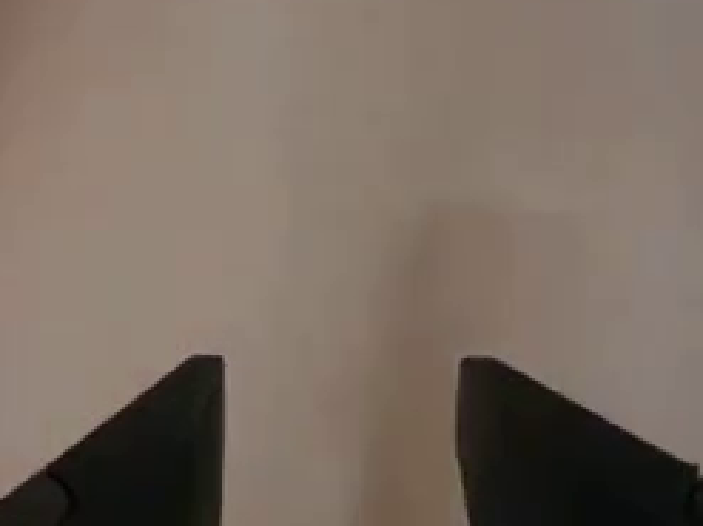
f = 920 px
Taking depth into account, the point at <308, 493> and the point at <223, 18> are 12.1cm apart.
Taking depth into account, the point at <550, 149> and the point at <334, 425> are 7.9cm apart.
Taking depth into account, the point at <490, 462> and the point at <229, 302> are 13.0cm apart.
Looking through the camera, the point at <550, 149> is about 21.3cm away.
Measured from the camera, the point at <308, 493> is 20.3cm away.
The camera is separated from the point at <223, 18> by 23.6cm.
